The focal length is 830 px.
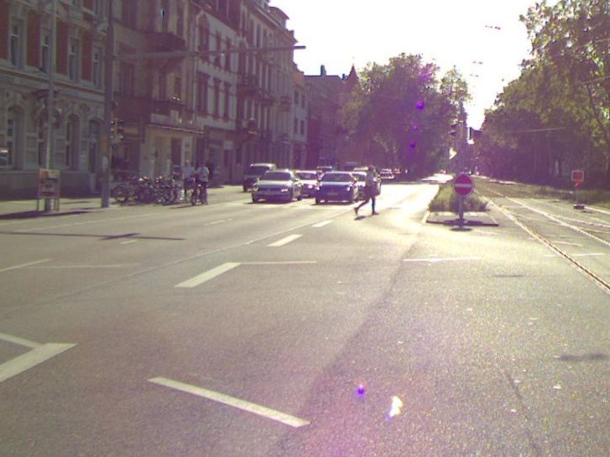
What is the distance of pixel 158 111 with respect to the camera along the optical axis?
47418mm

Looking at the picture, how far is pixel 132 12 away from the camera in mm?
45759

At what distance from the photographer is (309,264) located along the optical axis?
12.4 meters

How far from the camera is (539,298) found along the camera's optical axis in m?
9.42

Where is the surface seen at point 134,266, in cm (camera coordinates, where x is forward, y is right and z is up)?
(1191, -231, -49)

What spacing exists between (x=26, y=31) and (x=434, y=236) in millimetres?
23340

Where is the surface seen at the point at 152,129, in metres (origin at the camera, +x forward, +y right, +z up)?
(47.39, -8.37, 5.32)

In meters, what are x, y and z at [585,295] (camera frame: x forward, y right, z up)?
(9.67, 3.35, -0.78)

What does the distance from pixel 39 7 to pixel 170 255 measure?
2546cm

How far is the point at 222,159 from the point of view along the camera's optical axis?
210 ft

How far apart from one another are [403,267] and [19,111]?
26488 mm

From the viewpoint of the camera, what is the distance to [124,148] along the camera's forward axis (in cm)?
4718

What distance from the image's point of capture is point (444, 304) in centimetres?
882

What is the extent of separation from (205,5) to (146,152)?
48.4 ft

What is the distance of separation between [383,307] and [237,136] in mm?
59084

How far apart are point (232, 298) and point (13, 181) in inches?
1076

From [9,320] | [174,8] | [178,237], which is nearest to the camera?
[9,320]

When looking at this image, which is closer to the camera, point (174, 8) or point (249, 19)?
point (174, 8)

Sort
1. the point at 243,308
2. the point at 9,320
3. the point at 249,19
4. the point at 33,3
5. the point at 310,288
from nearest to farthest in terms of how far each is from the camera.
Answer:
the point at 9,320, the point at 243,308, the point at 310,288, the point at 33,3, the point at 249,19

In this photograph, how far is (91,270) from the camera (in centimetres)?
1157

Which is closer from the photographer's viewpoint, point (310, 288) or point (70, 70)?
point (310, 288)

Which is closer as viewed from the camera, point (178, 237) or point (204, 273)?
point (204, 273)

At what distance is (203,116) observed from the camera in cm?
5860
